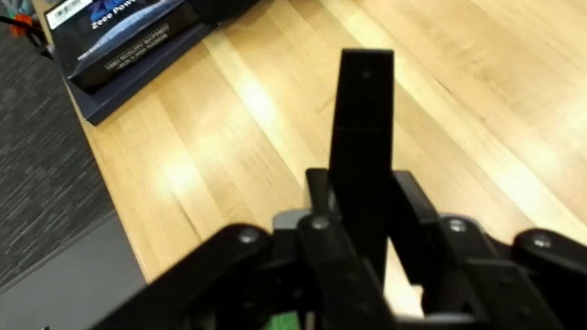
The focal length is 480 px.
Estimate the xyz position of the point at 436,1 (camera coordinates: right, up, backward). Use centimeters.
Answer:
(14.4, 16.6, -49.3)

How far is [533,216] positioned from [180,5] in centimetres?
40.0

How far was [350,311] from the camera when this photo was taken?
0.088 m

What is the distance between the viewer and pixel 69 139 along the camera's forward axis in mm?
1943

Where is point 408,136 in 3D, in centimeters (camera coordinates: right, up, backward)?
(10.6, 2.7, -45.0)

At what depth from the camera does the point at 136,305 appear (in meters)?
0.093

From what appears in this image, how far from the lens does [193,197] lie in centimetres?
50.5

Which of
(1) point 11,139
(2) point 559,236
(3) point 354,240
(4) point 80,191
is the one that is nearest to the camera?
(2) point 559,236

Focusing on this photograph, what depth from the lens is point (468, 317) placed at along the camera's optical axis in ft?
0.320

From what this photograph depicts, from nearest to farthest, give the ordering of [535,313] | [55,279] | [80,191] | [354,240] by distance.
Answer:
1. [535,313]
2. [354,240]
3. [55,279]
4. [80,191]

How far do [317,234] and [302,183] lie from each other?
34.7 centimetres

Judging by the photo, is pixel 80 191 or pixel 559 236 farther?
pixel 80 191

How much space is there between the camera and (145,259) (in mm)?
496

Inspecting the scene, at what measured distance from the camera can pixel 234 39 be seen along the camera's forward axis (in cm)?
56.7

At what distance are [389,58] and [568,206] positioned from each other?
0.293 metres

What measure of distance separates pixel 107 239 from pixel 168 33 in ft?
4.378

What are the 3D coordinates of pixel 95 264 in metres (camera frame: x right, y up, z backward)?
(-0.693, -0.349, -1.676)

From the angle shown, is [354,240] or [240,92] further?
[240,92]

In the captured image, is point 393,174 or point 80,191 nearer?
point 393,174

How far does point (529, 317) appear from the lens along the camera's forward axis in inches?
3.47

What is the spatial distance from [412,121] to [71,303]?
156.4 cm

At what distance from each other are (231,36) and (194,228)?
233mm

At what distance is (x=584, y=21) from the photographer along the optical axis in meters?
0.434
